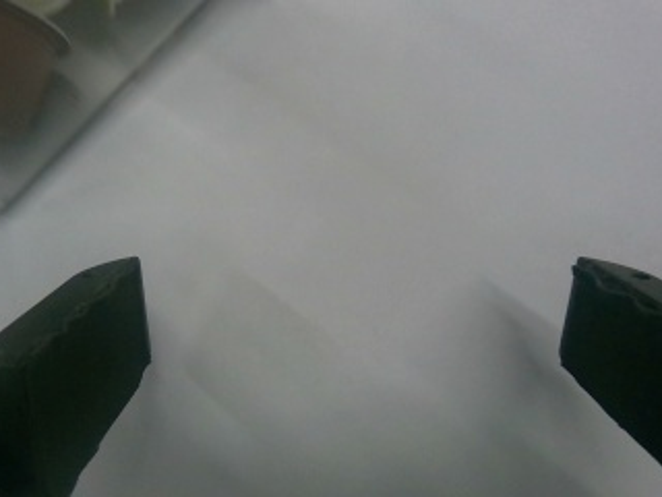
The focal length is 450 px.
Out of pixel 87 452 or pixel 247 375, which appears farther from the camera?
pixel 247 375

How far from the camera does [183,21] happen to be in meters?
0.141

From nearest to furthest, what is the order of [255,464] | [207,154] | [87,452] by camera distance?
[87,452] → [255,464] → [207,154]

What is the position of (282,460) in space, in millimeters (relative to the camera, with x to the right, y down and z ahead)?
(-11, 48, 100)

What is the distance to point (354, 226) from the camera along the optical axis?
119mm

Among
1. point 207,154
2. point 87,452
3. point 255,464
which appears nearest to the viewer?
point 87,452

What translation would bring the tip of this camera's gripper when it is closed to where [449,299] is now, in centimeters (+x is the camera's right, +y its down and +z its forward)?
(2.5, 0.6, 0.1)

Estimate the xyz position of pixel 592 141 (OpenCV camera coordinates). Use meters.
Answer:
(0.073, -0.030, 0.128)

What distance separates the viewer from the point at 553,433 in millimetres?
104

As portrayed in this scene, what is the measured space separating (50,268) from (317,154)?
0.252ft

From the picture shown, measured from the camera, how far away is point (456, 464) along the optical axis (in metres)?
0.102

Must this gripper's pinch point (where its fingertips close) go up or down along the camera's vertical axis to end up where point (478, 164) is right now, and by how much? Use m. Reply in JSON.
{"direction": "up", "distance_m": 0.029}

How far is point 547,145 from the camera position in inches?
5.02

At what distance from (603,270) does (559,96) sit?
7.4 cm

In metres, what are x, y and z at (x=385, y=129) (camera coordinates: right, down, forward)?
(0.015, -0.034, 0.128)

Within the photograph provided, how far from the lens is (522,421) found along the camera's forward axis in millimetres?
105

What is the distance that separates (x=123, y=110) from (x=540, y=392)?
135 mm

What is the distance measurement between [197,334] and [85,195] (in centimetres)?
5.1

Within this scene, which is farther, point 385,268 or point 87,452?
point 385,268

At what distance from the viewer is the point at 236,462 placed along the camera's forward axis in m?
0.100

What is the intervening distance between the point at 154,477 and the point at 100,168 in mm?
82

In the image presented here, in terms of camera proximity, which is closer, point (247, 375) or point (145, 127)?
point (247, 375)

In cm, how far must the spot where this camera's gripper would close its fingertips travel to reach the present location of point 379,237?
1.4

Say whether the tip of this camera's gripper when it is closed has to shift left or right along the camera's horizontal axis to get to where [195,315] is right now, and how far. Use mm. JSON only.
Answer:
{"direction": "left", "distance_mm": 38}

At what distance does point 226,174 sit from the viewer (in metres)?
0.123

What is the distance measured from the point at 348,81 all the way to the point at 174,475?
113 mm

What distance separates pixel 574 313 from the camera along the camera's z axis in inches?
3.32
